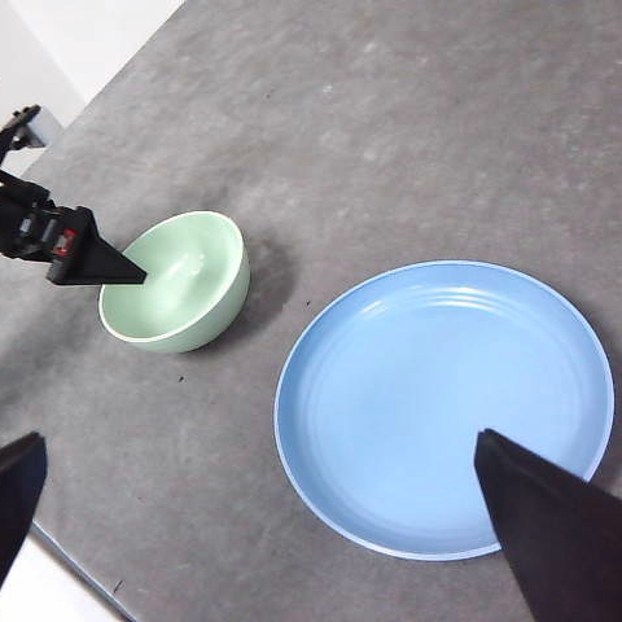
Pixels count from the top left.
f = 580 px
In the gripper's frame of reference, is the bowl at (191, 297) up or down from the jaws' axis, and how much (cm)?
10.8 centimetres down

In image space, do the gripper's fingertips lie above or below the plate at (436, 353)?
Below

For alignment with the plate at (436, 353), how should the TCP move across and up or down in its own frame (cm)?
11.7 centimetres right and 9.7 centimetres down

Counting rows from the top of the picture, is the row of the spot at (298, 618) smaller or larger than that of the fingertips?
Larger

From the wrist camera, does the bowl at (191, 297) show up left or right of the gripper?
Left

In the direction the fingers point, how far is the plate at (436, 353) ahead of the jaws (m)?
~0.251 metres

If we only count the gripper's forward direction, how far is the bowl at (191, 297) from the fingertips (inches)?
~15.3 inches

